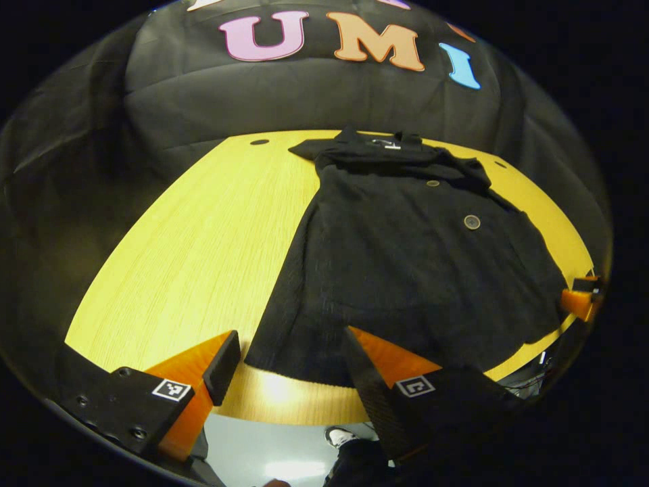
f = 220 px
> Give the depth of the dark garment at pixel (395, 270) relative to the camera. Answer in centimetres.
Close to 18 cm.
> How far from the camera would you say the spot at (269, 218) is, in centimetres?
24 cm, roughly.
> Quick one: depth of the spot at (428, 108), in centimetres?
57 cm.
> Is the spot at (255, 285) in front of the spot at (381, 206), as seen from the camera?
Yes.
